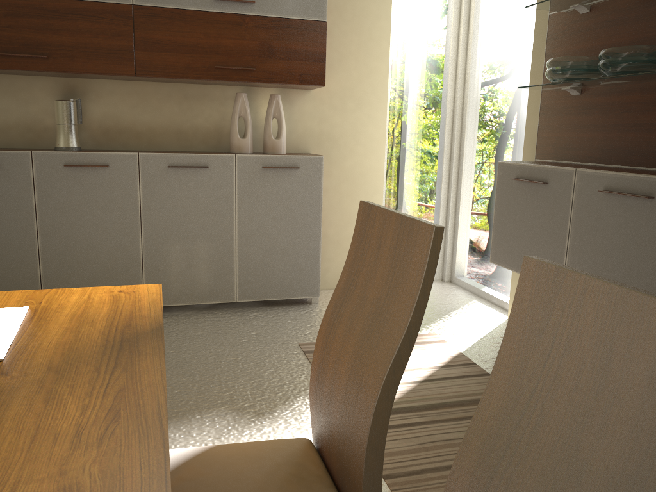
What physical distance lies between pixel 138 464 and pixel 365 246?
657mm

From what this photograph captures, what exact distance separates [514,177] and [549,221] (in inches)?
14.1

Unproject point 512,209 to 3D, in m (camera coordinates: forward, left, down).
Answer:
(3.00, -0.97, -0.19)

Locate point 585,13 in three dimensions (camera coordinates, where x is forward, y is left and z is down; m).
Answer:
(2.92, -1.32, -1.20)

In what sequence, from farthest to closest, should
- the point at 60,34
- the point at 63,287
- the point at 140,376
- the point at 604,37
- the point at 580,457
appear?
the point at 63,287 > the point at 60,34 > the point at 604,37 > the point at 140,376 > the point at 580,457

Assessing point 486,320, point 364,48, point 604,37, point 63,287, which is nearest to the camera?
point 604,37

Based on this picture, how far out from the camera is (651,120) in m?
2.55

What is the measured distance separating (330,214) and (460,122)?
127cm

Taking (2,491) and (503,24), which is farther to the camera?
(503,24)

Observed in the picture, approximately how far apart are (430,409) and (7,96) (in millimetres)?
3047

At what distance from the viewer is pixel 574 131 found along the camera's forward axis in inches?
119

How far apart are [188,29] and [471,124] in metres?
2.16

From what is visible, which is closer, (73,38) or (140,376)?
(140,376)

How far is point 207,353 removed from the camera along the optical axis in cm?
301

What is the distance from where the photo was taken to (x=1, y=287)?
3.33 meters

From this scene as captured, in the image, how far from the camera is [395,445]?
2159 millimetres

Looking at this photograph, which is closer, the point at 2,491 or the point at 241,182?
the point at 2,491

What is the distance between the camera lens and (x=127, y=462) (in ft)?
2.09

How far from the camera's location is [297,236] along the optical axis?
12.4 feet

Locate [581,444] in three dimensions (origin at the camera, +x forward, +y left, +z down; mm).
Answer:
(569, -254, 199)

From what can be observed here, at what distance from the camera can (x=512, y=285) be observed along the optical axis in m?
3.67

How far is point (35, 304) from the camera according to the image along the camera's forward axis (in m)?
1.19

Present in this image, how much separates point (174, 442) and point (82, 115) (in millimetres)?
2344
